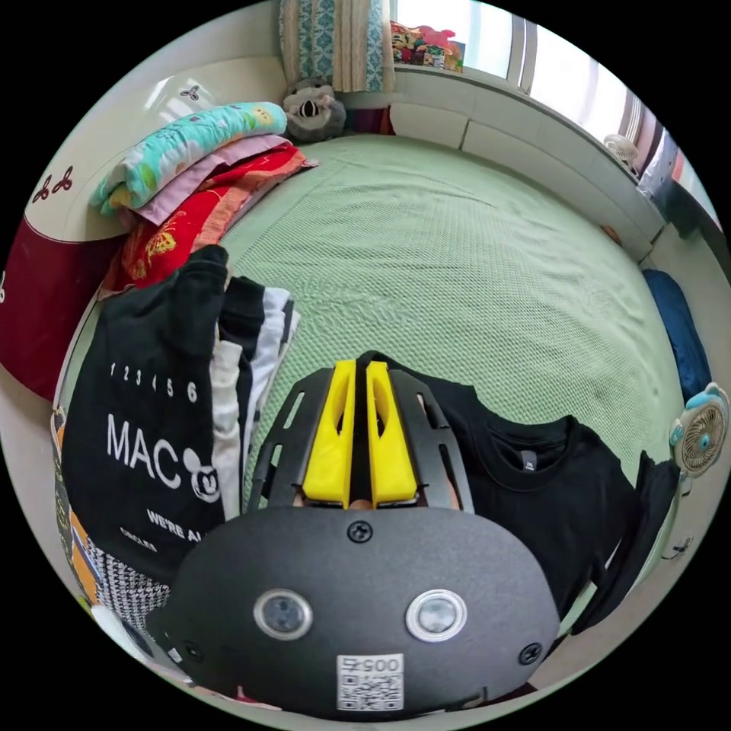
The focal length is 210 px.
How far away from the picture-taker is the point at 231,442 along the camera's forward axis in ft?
0.433

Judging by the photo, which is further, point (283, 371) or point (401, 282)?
point (401, 282)

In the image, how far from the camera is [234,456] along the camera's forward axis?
0.136 m

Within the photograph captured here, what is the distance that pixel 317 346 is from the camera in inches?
9.01

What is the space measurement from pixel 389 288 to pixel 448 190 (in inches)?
15.76

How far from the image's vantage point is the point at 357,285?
0.854ft

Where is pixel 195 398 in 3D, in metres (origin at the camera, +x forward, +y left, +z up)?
(0.108, 0.109, -0.017)

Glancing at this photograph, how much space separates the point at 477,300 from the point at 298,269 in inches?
10.02

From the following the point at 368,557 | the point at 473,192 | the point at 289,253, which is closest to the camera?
the point at 368,557

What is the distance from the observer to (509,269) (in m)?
0.288

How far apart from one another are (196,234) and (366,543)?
1.599 feet

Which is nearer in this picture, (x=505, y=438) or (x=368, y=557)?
(x=368, y=557)

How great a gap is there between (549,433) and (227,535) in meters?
0.295

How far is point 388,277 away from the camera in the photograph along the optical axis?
0.266 metres

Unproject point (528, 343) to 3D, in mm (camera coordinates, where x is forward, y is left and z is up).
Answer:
(236, -212, 36)

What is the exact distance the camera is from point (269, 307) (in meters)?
0.186

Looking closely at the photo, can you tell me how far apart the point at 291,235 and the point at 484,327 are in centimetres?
33.9

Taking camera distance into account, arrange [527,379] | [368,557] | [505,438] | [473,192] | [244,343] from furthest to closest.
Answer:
[473,192], [527,379], [505,438], [244,343], [368,557]

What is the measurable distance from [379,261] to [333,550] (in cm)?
31.0

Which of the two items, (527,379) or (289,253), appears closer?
(527,379)

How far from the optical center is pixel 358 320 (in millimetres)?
241

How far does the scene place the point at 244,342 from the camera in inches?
6.30

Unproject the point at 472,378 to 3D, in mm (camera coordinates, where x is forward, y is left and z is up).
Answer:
(219, -115, -9)
